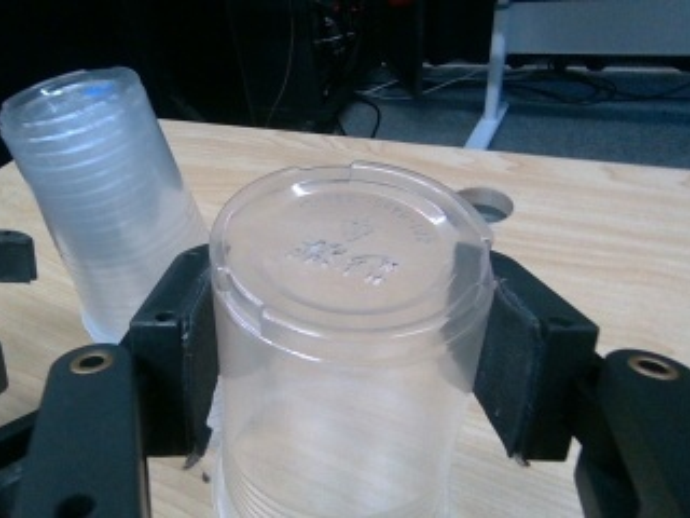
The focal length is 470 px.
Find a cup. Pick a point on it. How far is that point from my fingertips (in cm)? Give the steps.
Where the fingertips would meet: at (329, 285), depth ~ 11.2 cm
Cup: at (352, 277), depth ~ 8.0 cm
Ahead = object depth - fingertip depth = 8.0 - 11.2 = -3.2 cm
Right of the fingertips ~ 0.1 cm
Down from the fingertips ~ -0.3 cm
Total distance = sqrt(ahead**2 + right**2 + down**2) = sqrt((-3.2)**2 + 0.1**2 + (-0.3)**2) = 3.2 cm
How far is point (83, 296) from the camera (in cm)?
19.5
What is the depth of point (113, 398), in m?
0.06
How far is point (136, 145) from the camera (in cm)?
16.7
